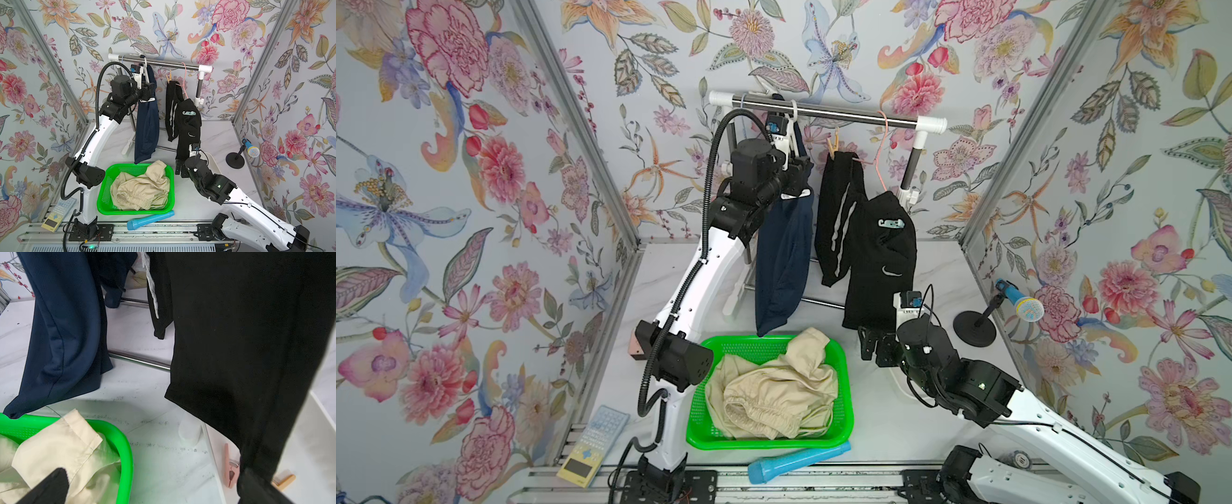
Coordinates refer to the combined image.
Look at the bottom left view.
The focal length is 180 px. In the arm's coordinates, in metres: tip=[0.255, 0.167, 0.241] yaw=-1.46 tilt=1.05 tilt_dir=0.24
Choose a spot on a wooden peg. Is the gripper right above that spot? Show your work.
Wooden peg: at (284, 482)
Spot straight below the gripper: (184, 494)
Gap right in the image ≈ 0.142 m
Gap up in the image ≈ 0.014 m
Image right, in the arm's axes = (cos(yaw), sin(yaw)) = (cos(-1.46), sin(-1.46)) = (0.111, -0.994)
Image up, in the arm's axes = (-sin(yaw), cos(yaw)) = (0.994, 0.111)
Move = gap right × image right + gap up × image up = 0.142 × (0.111, -0.994) + 0.014 × (0.994, 0.111) = (0.030, -0.140) m
Target = tip + move = (0.255, 0.167) + (0.030, -0.140) = (0.285, 0.027) m
Distance to move = √(0.030² + (-0.140)²) = 0.143 m
Lined up (within 0.02 m)? 0.143 ≥ 0.02, so no
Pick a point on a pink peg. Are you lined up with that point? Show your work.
Pink peg: at (230, 467)
Spot straight below the gripper: (184, 494)
Gap right in the image ≈ 0.074 m
Gap up in the image ≈ 0.033 m
Image right, in the arm's axes = (cos(yaw), sin(yaw)) = (cos(-1.46), sin(-1.46)) = (0.111, -0.994)
Image up, in the arm's axes = (-sin(yaw), cos(yaw)) = (0.994, 0.111)
Move = gap right × image right + gap up × image up = 0.074 × (0.111, -0.994) + 0.033 × (0.994, 0.111) = (0.041, -0.070) m
Target = tip + move = (0.255, 0.167) + (0.041, -0.070) = (0.296, 0.097) m
Distance to move = √(0.041² + (-0.070)²) = 0.081 m
Lined up (within 0.02 m)? 0.081 ≥ 0.02, so no
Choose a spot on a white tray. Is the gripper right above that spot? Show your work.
White tray: at (318, 474)
Spot straight below the gripper: (184, 494)
Gap right in the image ≈ 0.193 m
Gap up in the image ≈ 0.024 m
Image right, in the arm's axes = (cos(yaw), sin(yaw)) = (cos(-1.46), sin(-1.46)) = (0.111, -0.994)
Image up, in the arm's axes = (-sin(yaw), cos(yaw)) = (0.994, 0.111)
Move = gap right × image right + gap up × image up = 0.193 × (0.111, -0.994) + 0.024 × (0.994, 0.111) = (0.045, -0.189) m
Target = tip + move = (0.255, 0.167) + (0.045, -0.189) = (0.300, -0.022) m
Distance to move = √(0.045² + (-0.189)²) = 0.194 m
Lined up (within 0.02 m)? 0.194 ≥ 0.02, so no
